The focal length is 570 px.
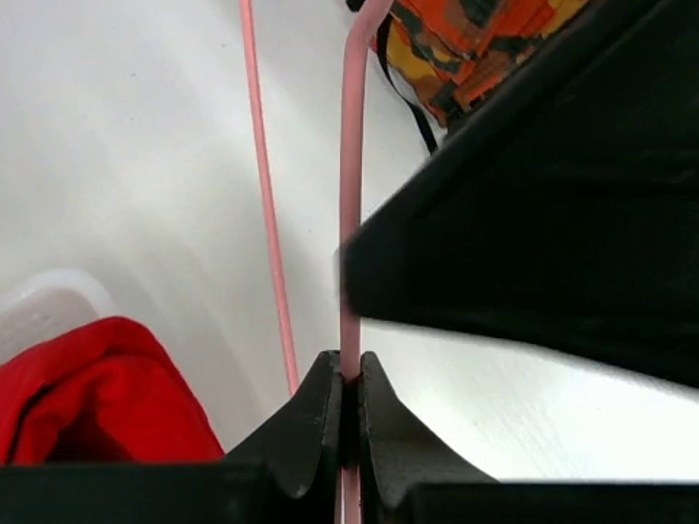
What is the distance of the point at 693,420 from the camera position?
431 millimetres

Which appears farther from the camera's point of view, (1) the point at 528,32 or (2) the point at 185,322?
(2) the point at 185,322

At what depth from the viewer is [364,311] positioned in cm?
8.3

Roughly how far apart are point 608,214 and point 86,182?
1.628ft

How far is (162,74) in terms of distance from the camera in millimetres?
503

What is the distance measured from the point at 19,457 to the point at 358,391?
17.3 cm

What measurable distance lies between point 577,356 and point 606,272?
11 mm

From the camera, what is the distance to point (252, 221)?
1.557ft

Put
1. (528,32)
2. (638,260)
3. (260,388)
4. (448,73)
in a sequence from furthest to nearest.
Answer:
(260,388), (448,73), (528,32), (638,260)

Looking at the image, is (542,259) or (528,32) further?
(528,32)

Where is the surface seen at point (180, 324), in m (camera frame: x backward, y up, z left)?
(-0.460, -0.051, 0.138)

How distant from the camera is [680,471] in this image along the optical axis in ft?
1.391

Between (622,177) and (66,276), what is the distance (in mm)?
371

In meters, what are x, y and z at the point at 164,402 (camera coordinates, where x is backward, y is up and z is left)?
(-0.262, -0.066, 0.087)

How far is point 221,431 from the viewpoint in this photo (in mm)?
442

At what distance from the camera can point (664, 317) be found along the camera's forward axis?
0.222ft

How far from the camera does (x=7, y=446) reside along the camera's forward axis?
0.214 metres

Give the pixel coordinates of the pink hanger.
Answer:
(349, 161)
